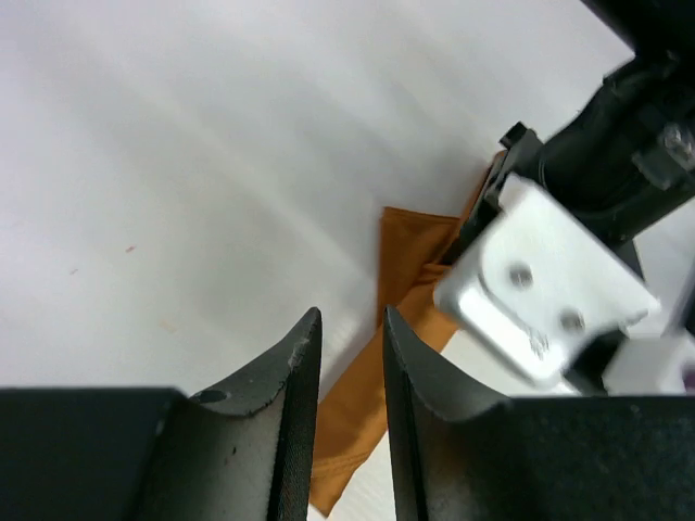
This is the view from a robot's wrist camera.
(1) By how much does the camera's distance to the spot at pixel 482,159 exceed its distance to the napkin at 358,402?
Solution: 3.1 in.
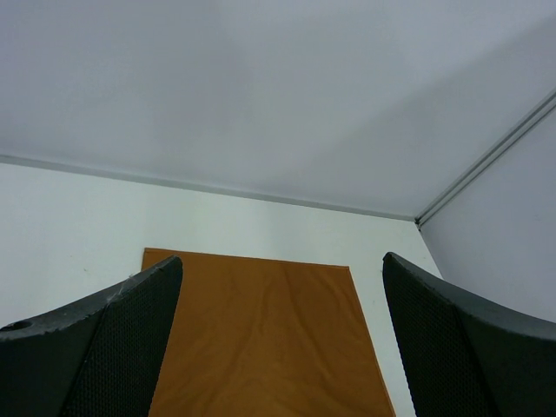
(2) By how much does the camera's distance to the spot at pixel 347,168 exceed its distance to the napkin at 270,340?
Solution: 9.3 in.
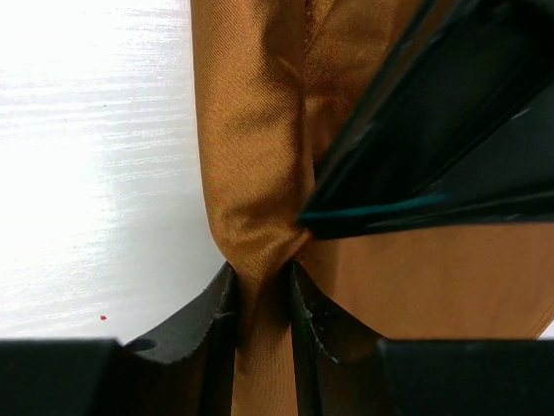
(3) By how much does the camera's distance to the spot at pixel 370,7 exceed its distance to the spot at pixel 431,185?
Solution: 1.3 in.
